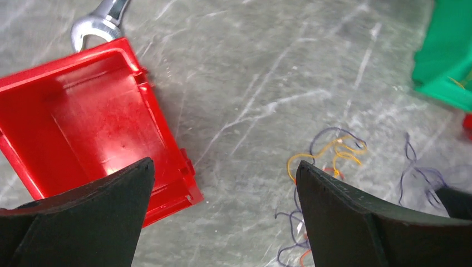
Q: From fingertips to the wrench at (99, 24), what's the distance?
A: 0.213 meters
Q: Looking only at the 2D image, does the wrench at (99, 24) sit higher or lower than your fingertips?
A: higher
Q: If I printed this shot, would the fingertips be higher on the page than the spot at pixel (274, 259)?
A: yes
